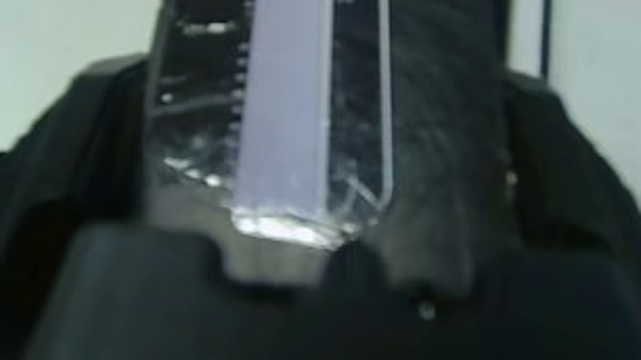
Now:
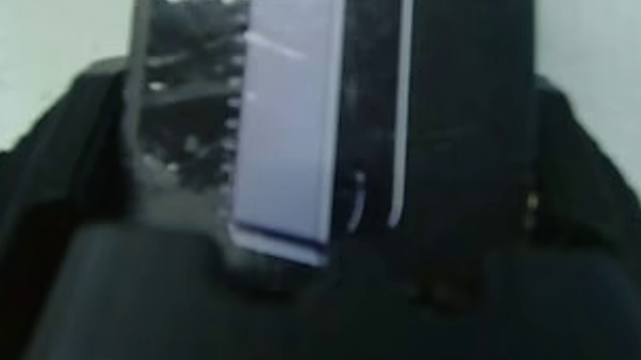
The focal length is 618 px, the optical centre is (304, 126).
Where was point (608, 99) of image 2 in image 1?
[621, 167]
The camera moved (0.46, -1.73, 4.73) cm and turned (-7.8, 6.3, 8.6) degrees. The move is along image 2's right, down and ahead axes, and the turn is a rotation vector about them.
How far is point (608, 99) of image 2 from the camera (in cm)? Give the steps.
Match in image 1: (621, 167)
Lens distortion: small
Corrected for the turn = (621, 167) rotated by (7.8, -6.3, -8.6) degrees = (537, 42)
Parallax in x = 537 - 608 = -71 px
Pixels from centre = 537 - 304 = 233 px
Depth = (focal length * move right - pixels from centre * move ahead) / parallax = (618 * 0.46 - 233 * 4.73) / (-71) = (284.28 - 1102.09) / (-71) = -817.81 / (-71) = 11.5 cm
